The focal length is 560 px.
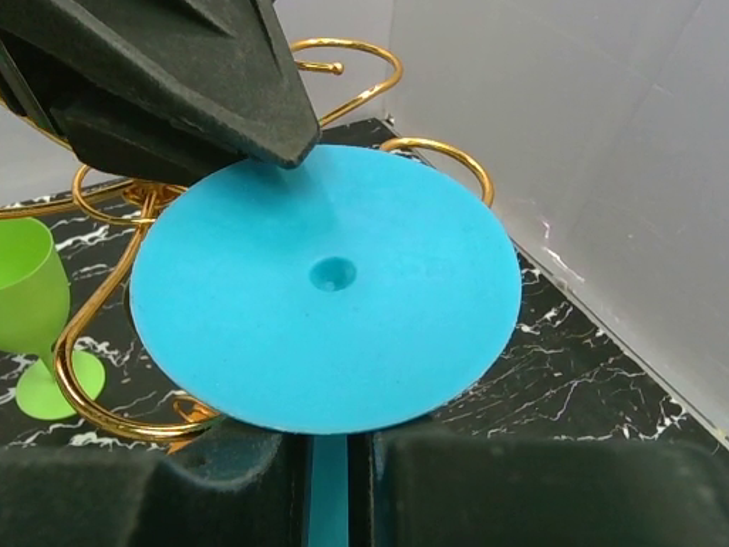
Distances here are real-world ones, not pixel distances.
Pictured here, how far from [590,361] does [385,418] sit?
0.548 meters

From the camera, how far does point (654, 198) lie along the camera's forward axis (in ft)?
1.820

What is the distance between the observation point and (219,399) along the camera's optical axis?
0.286ft

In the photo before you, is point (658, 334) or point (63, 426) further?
point (658, 334)

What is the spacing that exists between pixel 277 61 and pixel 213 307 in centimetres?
5.8

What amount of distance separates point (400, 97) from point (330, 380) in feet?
2.712

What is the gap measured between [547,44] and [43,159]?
608mm

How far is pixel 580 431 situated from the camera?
0.519m

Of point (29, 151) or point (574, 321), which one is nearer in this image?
point (574, 321)

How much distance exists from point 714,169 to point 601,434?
26.2 centimetres

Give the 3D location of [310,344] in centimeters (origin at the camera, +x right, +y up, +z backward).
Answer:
(-0.9, -1.2, -9.6)

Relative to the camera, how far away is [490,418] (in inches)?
20.48

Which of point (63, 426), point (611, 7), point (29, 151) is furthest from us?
point (29, 151)

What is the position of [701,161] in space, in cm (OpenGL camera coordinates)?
(30.7, 10.2, -50.6)

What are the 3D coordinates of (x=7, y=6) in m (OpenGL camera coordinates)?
(-0.074, 0.055, -0.117)

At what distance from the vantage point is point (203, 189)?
0.121 metres

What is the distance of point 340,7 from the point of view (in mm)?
765

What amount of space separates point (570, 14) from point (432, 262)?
22.51 inches

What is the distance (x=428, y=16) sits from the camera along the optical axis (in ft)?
2.479

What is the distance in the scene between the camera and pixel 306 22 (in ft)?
2.461

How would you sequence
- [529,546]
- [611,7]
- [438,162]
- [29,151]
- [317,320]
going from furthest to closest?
[438,162] > [29,151] > [611,7] > [317,320] > [529,546]

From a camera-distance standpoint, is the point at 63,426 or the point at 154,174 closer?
the point at 154,174

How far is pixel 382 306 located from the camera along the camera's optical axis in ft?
0.337
